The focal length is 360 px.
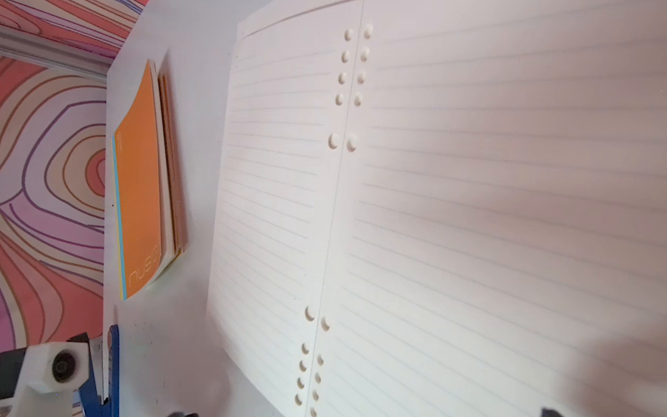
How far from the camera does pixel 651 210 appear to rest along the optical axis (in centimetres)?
8.8

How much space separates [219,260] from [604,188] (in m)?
0.272

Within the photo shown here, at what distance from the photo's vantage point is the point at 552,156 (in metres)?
0.107

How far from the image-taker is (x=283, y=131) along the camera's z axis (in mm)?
232

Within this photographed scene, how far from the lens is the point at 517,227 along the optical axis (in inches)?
4.52

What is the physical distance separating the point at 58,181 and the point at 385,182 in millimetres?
761

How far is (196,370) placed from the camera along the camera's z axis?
32.8cm

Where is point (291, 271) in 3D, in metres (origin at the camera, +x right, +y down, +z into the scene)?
(-0.025, 0.036, 0.217)

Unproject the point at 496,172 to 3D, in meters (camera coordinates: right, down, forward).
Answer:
(0.058, -0.012, 0.122)

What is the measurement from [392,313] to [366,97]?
0.097 metres

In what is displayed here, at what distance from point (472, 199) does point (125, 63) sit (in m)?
0.647

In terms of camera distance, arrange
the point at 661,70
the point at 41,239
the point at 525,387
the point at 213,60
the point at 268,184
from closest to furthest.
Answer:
1. the point at 661,70
2. the point at 525,387
3. the point at 268,184
4. the point at 213,60
5. the point at 41,239

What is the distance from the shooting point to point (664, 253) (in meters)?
0.085

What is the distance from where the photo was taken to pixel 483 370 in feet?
0.394

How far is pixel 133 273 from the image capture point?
0.427 meters

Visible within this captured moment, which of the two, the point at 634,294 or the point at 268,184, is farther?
the point at 268,184

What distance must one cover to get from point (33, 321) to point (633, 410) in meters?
0.842

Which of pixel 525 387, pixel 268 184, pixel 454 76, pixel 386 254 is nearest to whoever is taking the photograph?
pixel 525 387

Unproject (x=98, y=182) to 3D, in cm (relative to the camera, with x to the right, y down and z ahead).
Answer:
(-45.3, -4.4, 74.8)

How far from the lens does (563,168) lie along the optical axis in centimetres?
10.5

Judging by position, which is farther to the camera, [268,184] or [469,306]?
[268,184]

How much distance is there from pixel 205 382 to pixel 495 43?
31.9 centimetres

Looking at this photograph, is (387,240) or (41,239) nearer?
(387,240)
